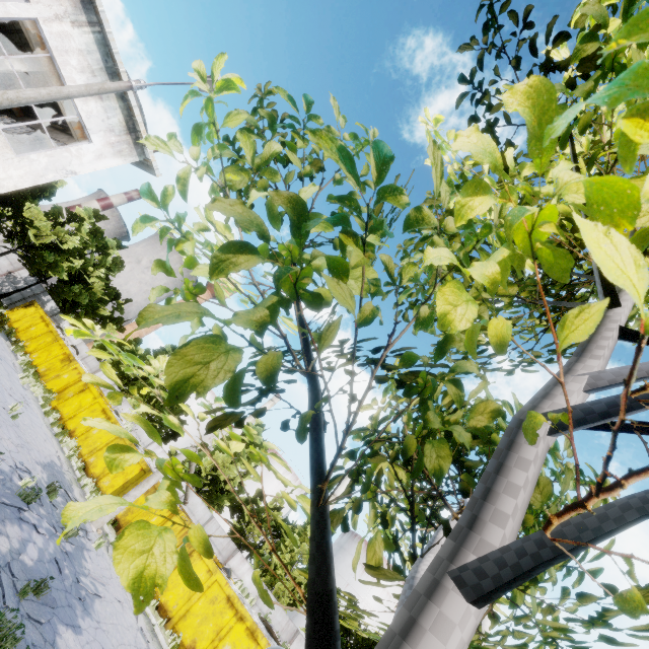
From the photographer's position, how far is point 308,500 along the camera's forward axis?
6.98 ft

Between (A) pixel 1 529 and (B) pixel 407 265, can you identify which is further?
(A) pixel 1 529

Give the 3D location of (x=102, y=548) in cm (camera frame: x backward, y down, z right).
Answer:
(-1311, 903, -895)

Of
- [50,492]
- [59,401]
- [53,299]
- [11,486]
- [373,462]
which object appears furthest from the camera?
[53,299]

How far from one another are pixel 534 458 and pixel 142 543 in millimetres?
1607

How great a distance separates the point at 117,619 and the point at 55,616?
3.61 metres

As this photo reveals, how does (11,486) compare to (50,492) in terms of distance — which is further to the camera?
(50,492)

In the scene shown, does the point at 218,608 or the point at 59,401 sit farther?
the point at 59,401

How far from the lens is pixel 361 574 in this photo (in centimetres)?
4422

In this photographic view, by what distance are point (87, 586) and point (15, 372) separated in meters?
15.8

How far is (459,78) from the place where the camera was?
10.8ft

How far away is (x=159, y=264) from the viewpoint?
6.60 ft

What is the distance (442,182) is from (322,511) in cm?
154

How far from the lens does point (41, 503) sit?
34.9 ft

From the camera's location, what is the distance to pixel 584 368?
6.11 ft

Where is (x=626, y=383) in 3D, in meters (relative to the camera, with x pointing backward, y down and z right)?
(-0.71, 0.13, 0.66)

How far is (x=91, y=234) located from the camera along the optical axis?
92.1ft

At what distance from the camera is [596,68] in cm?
233

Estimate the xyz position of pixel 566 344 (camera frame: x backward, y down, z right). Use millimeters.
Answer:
(-827, 50, 616)

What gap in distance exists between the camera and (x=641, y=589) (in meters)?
1.59

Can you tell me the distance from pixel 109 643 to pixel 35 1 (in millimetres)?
19622

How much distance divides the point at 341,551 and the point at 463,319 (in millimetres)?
57167

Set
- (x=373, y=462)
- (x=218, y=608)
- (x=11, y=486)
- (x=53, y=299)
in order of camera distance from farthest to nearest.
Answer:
(x=53, y=299)
(x=218, y=608)
(x=11, y=486)
(x=373, y=462)
